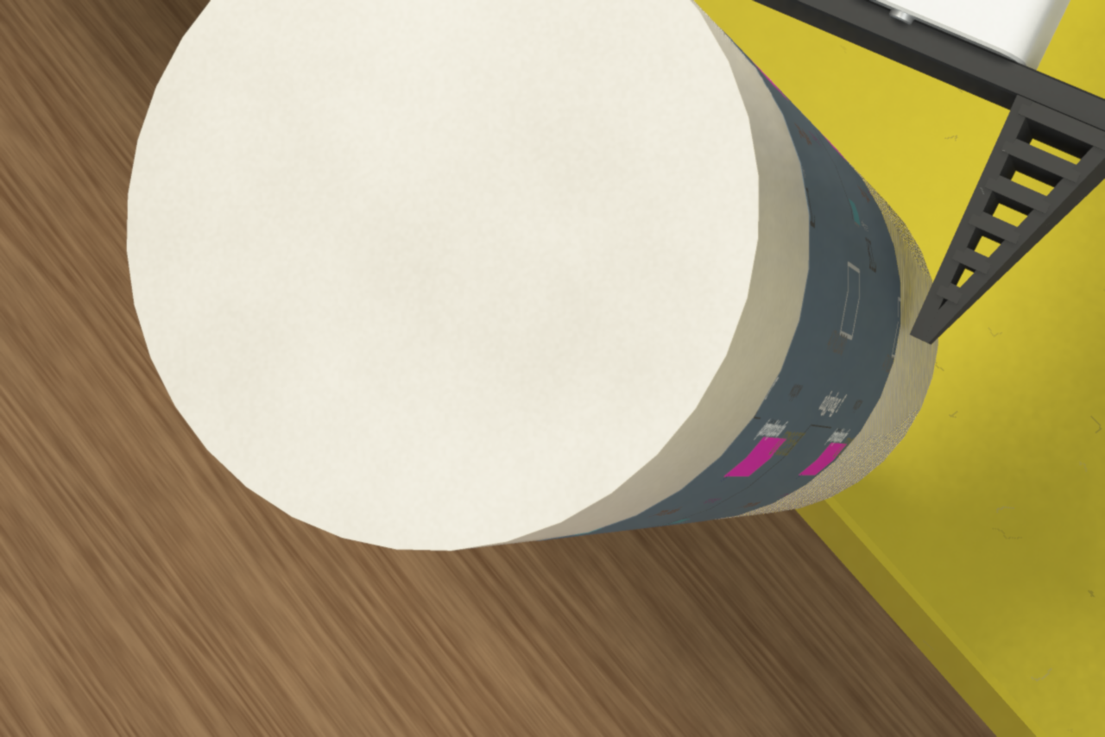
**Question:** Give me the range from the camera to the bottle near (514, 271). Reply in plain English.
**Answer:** Roughly 263 millimetres.

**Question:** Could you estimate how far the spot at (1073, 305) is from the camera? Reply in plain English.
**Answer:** Close to 659 millimetres.

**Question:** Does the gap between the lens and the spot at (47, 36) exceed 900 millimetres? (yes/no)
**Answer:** yes

